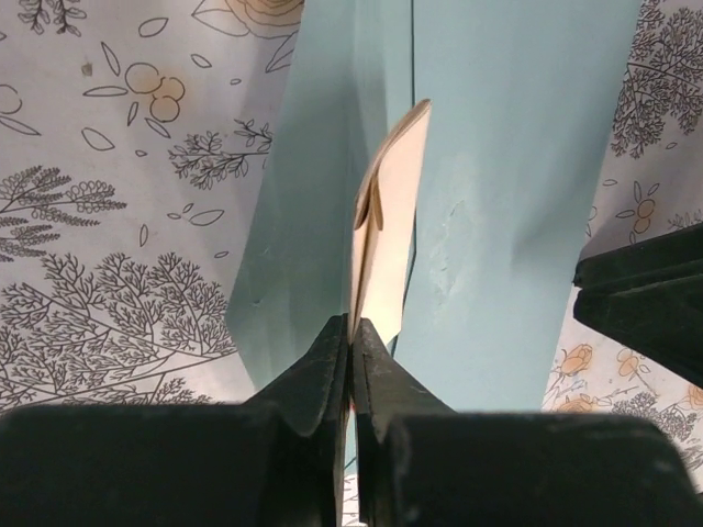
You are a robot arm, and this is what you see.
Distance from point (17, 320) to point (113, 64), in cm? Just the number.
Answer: 8.7
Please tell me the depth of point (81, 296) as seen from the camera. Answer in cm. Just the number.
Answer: 15.6
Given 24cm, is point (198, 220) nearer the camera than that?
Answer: Yes
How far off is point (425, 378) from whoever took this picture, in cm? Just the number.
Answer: 21.2
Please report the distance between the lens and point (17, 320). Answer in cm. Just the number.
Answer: 15.2
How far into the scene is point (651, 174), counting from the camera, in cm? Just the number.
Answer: 20.6
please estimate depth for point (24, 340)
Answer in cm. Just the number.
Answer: 15.5
